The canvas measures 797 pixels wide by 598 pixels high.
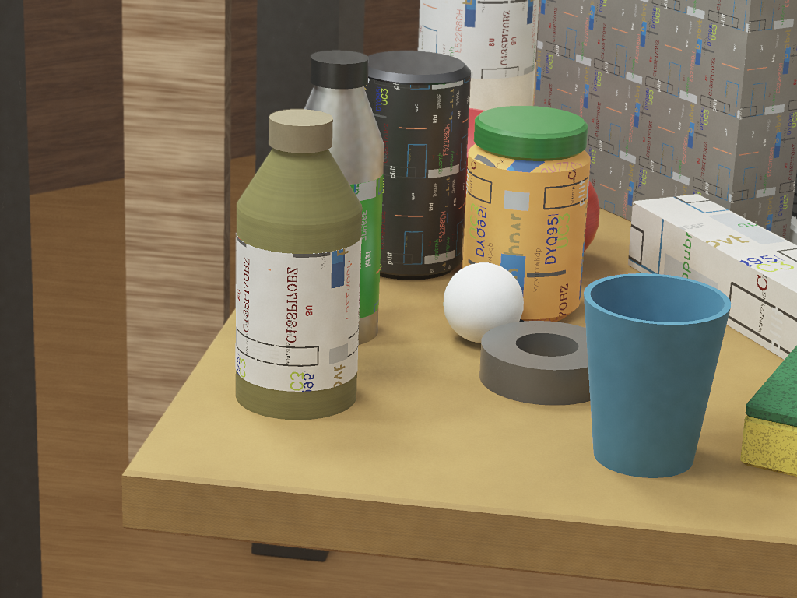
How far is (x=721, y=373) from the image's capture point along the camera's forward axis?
3.325ft

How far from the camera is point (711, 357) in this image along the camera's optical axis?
875 mm

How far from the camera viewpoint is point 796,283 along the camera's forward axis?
40.39 inches

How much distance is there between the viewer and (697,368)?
34.28 inches

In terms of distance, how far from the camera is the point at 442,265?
1131mm

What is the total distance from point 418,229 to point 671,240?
5.74 inches

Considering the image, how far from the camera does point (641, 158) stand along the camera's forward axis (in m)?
1.227

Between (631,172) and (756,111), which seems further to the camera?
(631,172)

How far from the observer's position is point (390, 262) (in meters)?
1.123

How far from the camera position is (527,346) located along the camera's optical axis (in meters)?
1.005

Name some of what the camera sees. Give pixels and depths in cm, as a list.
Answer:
- ball (482, 300): 101.6 cm

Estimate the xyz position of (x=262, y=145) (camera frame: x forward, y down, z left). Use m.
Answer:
(2.530, -0.200, 0.177)

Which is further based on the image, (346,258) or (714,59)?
(714,59)

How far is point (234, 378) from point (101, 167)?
3439mm

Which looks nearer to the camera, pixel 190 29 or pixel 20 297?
pixel 20 297

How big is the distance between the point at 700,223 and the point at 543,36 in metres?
0.232

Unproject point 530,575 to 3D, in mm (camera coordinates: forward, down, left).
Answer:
(2715, 386, -184)

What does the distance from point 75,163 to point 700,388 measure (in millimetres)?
3552
